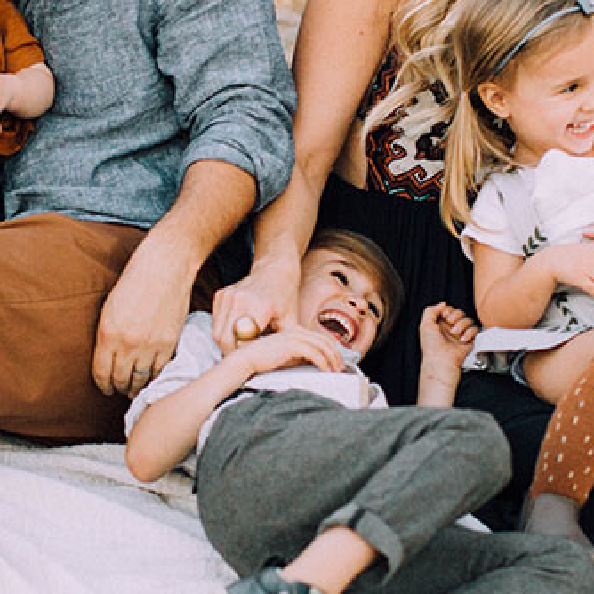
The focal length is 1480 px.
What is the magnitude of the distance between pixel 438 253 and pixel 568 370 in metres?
0.54

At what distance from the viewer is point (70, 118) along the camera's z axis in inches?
119

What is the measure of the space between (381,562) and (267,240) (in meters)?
0.93

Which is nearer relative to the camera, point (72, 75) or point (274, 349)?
point (274, 349)

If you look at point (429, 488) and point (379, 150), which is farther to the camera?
point (379, 150)

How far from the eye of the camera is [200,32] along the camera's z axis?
2932 millimetres

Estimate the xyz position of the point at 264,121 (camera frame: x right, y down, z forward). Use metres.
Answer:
(-0.07, -0.35, 2.93)

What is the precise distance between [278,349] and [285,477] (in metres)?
0.30

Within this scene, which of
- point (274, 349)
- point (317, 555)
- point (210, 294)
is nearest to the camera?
point (317, 555)

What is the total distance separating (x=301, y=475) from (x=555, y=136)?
978mm

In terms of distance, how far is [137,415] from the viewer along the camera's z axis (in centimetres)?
260

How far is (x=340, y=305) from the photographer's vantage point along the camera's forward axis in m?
2.89

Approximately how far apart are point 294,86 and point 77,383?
0.80m

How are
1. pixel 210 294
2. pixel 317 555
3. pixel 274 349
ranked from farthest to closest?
pixel 210 294 → pixel 274 349 → pixel 317 555

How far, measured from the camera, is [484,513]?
276 cm

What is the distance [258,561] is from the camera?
92.6 inches

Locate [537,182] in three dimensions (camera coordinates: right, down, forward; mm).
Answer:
(469, -224, 2887)

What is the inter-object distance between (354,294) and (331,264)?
8cm

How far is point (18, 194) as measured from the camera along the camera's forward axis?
301cm

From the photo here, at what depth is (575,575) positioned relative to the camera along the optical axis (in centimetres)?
234

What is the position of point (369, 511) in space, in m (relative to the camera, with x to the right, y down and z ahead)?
(0.10, 0.30, 2.13)

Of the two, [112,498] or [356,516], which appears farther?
[112,498]

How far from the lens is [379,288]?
3018 millimetres
